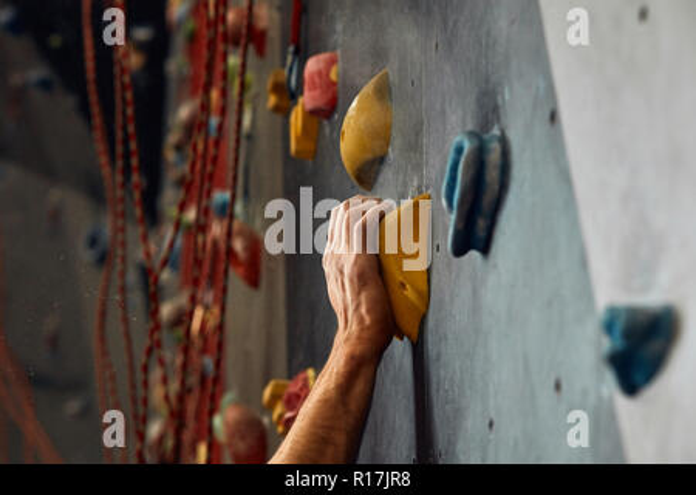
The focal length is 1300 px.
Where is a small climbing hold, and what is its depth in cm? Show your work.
Pixel: (398, 268)
Opposite edges: (407, 201), (412, 341)
Size in pixels = √((412 − 407)² + (341 − 201)²) = 140 px
Real size ≈ 16.0 cm
Distance from the camera = focal length × real size / size in pixels = 1300 × 16.0 / 140 = 148.6 cm
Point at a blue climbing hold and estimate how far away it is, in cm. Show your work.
Pixel: (474, 191)
Opposite edges: (464, 254), (478, 133)
Size in pixels = √((478 − 464)² + (254 − 133)²) = 122 px
Real size ≈ 12.2 cm
Distance from the camera = focal length × real size / size in pixels = 1300 × 12.2 / 122 = 130.0 cm
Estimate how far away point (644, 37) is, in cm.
110.2
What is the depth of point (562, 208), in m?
1.20
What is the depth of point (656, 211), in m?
1.08
